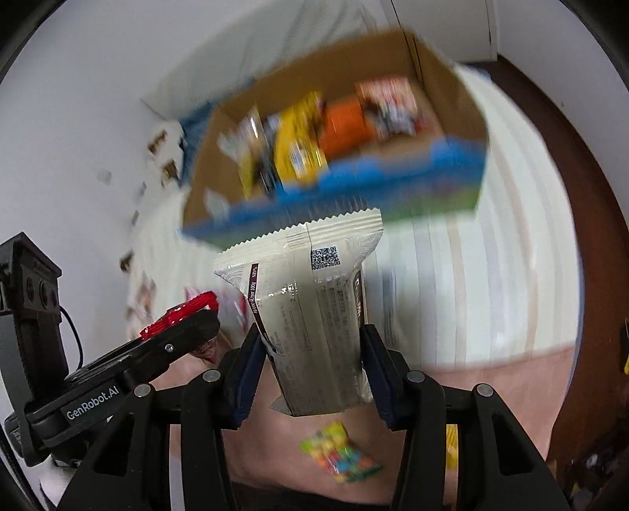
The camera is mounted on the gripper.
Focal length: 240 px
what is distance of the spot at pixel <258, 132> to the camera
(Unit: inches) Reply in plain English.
The spot at pixel <258, 132> lies at roughly 13.9 in from the camera.

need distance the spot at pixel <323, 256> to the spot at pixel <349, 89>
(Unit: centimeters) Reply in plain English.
Taking depth into account, the spot at pixel <323, 256> and the spot at pixel <349, 89> are 36.8 cm apart.

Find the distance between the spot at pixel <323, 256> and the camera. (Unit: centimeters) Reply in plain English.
The spot at pixel <323, 256> appears at a camera distance of 10.1 cm.

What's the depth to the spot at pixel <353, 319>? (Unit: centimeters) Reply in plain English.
In this image, the depth of the spot at pixel <353, 319> is roughly 9.9 cm.

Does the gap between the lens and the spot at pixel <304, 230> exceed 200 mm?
No

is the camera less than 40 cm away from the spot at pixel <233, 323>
Yes

